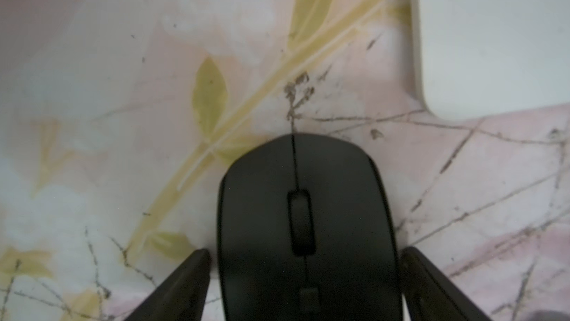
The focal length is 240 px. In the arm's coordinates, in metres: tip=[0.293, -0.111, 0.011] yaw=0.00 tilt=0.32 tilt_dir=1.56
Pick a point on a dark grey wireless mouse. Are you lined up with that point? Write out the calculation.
Dark grey wireless mouse: at (307, 232)
Spot straight below the gripper: (305, 261)
Offset right in the picture ≈ 0.001 m
Offset up in the picture ≈ 0.019 m
Picture right, in the arm's axes = (cos(yaw), sin(yaw)) = (cos(0.00), sin(0.00)) = (1.000, 0.000)
Picture up, in the arm's axes = (-sin(yaw), cos(yaw)) = (0.000, 1.000)
Move = offset right × picture right + offset up × picture up = 0.001 × (1.000, 0.000) + 0.019 × (0.000, 1.000) = (0.001, 0.019) m
New position = tip + move = (0.293, -0.111) + (0.001, 0.019) = (0.294, -0.092) m
Length of the move = √(0.001² + 0.019²) = 0.019 m
Lined up (within 0.02 m)? 0.019 < 0.02, so yes
